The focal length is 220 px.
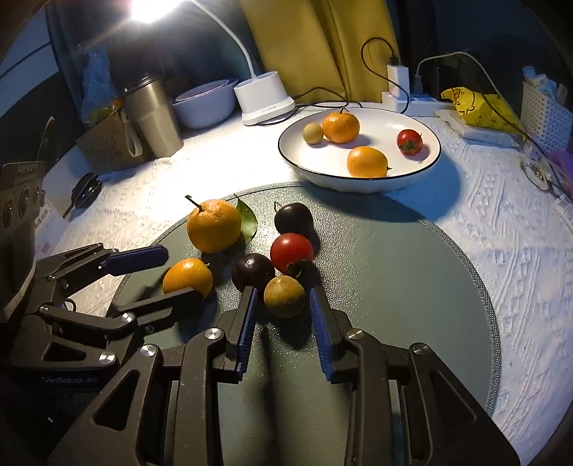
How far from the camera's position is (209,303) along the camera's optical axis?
0.147m

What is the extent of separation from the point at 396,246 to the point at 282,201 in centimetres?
10.7

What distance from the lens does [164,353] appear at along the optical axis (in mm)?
67

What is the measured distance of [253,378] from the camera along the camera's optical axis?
0.107 m

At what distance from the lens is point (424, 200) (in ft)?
0.546

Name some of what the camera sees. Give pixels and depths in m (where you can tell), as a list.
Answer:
- steel tumbler (150, 118): 0.292 m
- round grey-green mat (394, 287): 0.125 m
- white plate (423, 169): 0.148 m
- red tomato (292, 253): 0.132 m
- small yellow-green fruit (285, 296): 0.117 m
- yellow bag (476, 104)

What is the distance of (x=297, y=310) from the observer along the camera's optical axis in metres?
0.120

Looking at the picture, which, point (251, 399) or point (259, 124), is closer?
point (251, 399)

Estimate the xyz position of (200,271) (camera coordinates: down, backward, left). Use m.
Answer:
(0.024, -0.136, 0.055)

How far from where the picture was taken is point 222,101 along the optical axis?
0.362m

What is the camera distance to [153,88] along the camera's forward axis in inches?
10.20

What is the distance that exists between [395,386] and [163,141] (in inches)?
17.82

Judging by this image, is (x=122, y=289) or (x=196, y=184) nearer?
(x=122, y=289)

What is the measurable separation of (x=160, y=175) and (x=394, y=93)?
16.60 inches

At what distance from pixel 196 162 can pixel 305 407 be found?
0.327 metres

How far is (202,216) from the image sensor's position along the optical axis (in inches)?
6.03

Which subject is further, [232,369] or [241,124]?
[241,124]

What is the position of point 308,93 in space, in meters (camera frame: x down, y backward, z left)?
(-0.288, -0.385, -0.049)
